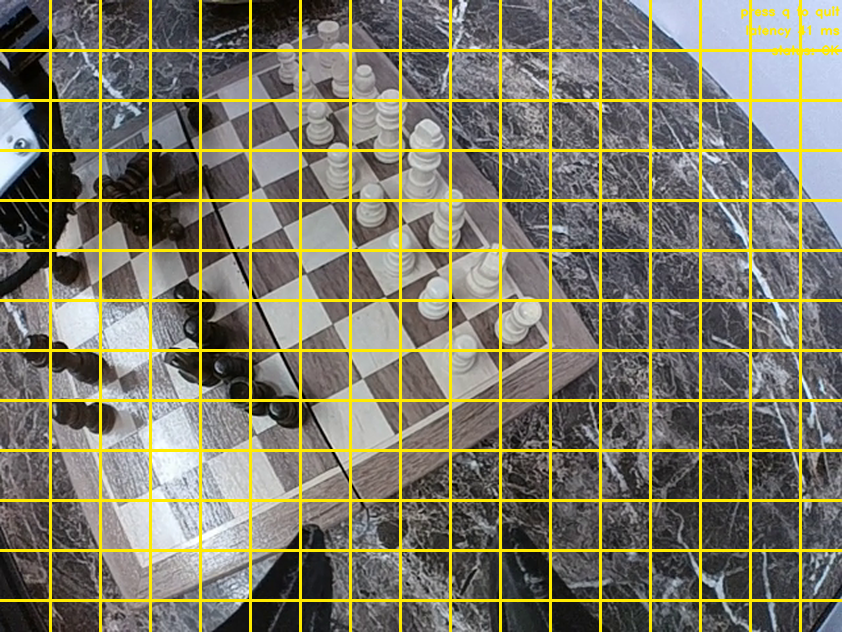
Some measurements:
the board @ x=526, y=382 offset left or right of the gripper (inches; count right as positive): 2.3
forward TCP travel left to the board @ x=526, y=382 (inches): 4.7
